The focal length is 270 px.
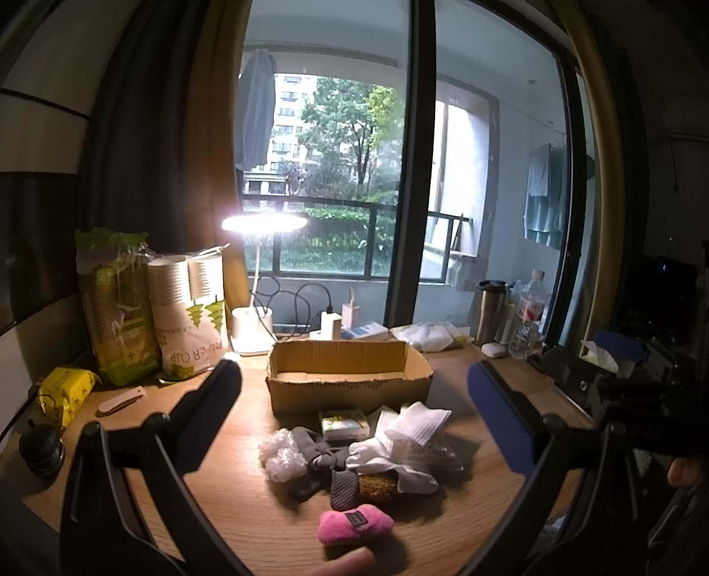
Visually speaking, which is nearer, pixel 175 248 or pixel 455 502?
pixel 455 502

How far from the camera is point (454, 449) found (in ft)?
1.06

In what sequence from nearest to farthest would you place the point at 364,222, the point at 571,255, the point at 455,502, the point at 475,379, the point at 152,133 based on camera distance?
the point at 475,379
the point at 455,502
the point at 152,133
the point at 364,222
the point at 571,255

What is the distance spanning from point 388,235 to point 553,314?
89.3 centimetres

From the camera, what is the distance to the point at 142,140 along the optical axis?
37.6 cm

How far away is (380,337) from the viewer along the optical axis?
0.67 meters

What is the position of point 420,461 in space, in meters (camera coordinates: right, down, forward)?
(0.086, 0.220, 0.281)

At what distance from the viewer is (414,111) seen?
2.130 ft

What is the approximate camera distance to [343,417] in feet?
1.16

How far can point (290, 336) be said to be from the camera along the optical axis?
2.088 ft

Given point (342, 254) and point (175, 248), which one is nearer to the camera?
point (175, 248)

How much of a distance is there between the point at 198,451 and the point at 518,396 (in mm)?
111

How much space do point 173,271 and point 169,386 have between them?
20.1 centimetres

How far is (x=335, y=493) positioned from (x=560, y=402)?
480 millimetres

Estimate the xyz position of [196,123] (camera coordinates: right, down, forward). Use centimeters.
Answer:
(-31.0, -32.5, 40.6)

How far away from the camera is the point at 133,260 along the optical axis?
1.080 feet

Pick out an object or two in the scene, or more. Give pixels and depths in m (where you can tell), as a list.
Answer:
- table [248, 522]
- cardboard box [349, 377]
- pink plush toy [354, 528]
- crinkly white puff [281, 456]: 0.256 m

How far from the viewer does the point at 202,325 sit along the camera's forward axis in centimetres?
41.8
